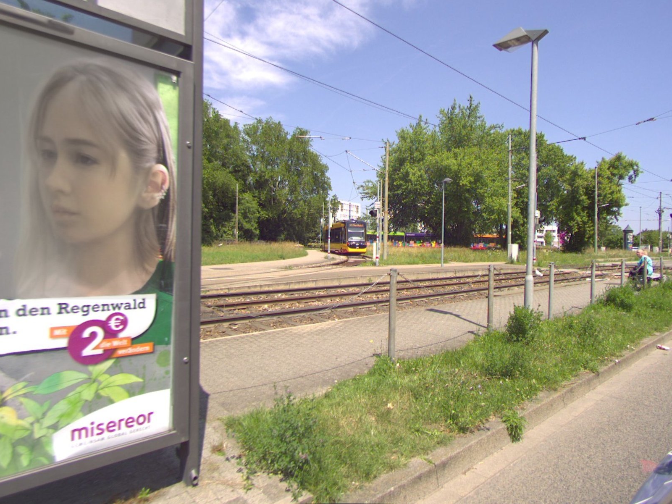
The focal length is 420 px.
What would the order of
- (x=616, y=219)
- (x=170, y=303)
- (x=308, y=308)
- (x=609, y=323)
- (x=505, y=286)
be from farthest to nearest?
(x=616, y=219)
(x=505, y=286)
(x=170, y=303)
(x=308, y=308)
(x=609, y=323)

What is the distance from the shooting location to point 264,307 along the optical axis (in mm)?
9465

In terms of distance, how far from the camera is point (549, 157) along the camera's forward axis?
62080 millimetres

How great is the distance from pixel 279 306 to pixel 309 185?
68.5 meters

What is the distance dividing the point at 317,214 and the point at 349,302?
2653 inches

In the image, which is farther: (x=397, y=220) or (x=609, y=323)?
(x=397, y=220)

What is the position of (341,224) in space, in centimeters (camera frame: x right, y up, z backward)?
(59, 264, -4160)

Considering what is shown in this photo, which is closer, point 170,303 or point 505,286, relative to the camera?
point 170,303

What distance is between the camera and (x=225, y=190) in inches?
2658

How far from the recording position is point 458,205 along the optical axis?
5310 centimetres

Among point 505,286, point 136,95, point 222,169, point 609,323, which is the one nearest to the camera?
point 136,95

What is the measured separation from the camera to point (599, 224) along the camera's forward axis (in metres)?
49.8

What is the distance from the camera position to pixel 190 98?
209 centimetres

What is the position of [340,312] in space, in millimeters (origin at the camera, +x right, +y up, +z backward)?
(111, -1256, -9023)

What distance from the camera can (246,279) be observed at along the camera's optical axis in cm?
1400

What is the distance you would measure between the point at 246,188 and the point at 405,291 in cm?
6972

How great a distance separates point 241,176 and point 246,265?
60897 millimetres

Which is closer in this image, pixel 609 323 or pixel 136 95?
pixel 136 95

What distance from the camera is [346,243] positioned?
4007 cm

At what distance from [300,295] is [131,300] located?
4.30 m

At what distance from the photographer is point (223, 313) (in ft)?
27.5

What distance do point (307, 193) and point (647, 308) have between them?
73.1m

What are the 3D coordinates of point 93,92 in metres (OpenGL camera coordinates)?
(-1.08, 0.68, -1.87)
